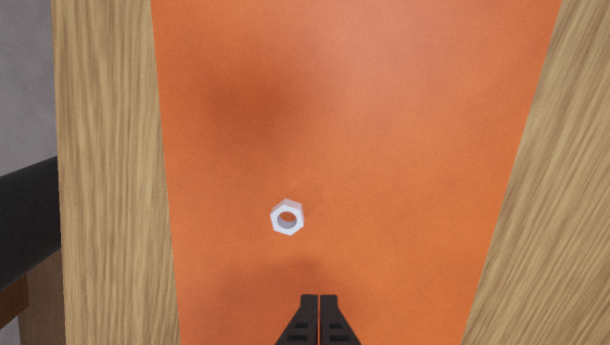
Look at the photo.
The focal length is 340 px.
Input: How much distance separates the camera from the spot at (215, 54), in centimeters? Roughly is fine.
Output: Maybe 19 centimeters.
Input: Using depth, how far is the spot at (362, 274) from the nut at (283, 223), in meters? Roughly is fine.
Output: Roughly 0.07 meters in a straight line.
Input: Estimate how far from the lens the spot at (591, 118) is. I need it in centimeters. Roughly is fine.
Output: I'd say 19 centimeters.
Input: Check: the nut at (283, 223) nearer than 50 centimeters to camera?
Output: yep
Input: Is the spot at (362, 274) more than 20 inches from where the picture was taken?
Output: nope
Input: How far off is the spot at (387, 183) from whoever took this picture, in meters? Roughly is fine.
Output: Around 0.21 meters.
